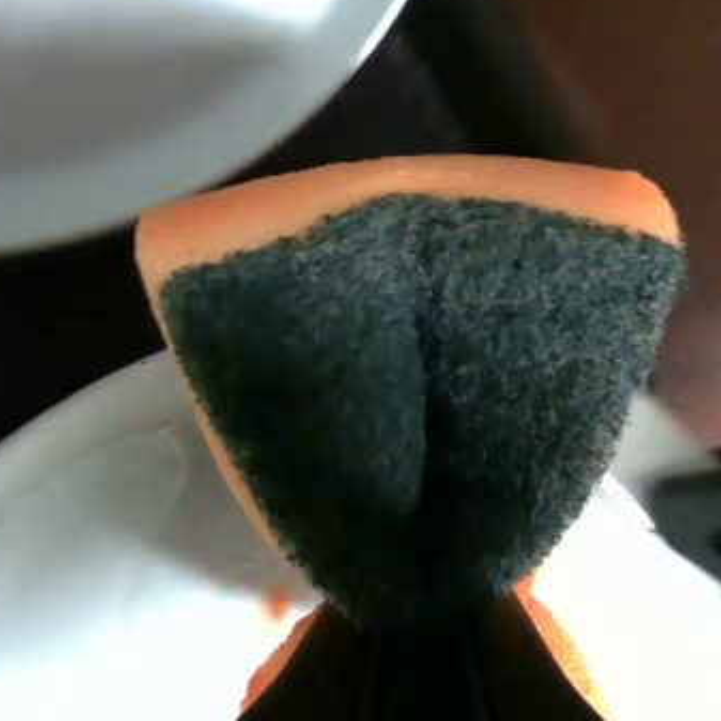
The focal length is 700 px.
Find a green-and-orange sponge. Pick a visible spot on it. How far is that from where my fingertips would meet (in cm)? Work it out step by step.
Where the fingertips would meet: at (413, 583), depth ≈ 9.5 cm
Green-and-orange sponge: at (426, 379), depth ≈ 6.7 cm
Forward = object depth - fingertip depth = 6.7 - 9.5 = -2.8 cm
Right of the fingertips ≈ 0.2 cm
Down from the fingertips ≈ -3.0 cm
Straight-line distance = √(forward² + right² + down²) = √((-2.8)² + 0.2² + (-3.0)²) = 4.1 cm
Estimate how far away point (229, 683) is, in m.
0.131
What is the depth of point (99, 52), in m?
0.125
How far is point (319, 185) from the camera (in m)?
0.076
